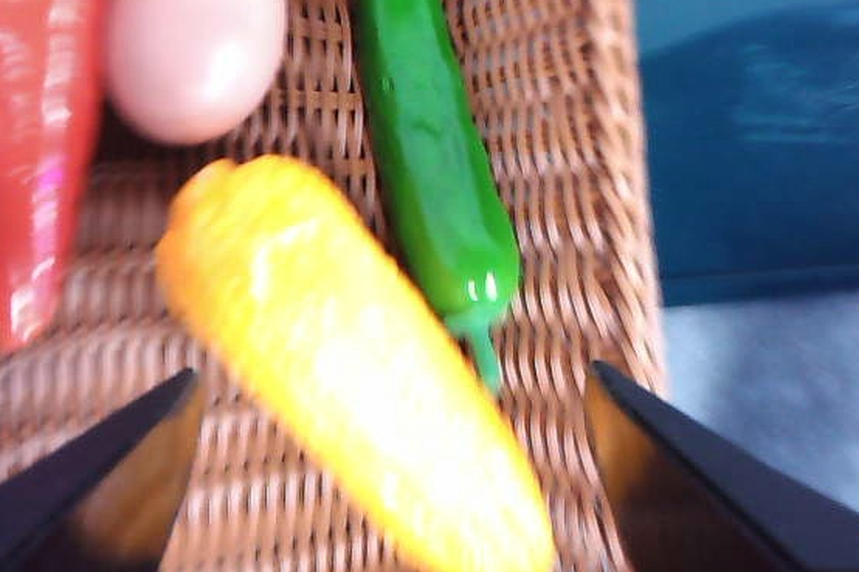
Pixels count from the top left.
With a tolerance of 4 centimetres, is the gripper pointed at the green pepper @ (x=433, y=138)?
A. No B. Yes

B. Yes

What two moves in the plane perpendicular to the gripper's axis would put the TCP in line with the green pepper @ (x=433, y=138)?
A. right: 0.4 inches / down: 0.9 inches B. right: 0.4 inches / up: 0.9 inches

B. right: 0.4 inches / up: 0.9 inches

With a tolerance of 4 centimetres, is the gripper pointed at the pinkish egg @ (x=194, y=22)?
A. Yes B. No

B. No

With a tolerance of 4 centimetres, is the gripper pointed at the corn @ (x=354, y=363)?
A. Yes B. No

A. Yes

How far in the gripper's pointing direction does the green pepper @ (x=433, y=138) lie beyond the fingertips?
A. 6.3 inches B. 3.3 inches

B. 3.3 inches

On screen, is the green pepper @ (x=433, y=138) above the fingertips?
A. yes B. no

A. yes

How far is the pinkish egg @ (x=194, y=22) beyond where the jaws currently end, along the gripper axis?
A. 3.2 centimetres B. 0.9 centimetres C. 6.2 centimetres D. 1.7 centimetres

C. 6.2 centimetres

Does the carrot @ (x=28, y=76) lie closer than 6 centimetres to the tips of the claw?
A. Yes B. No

B. No

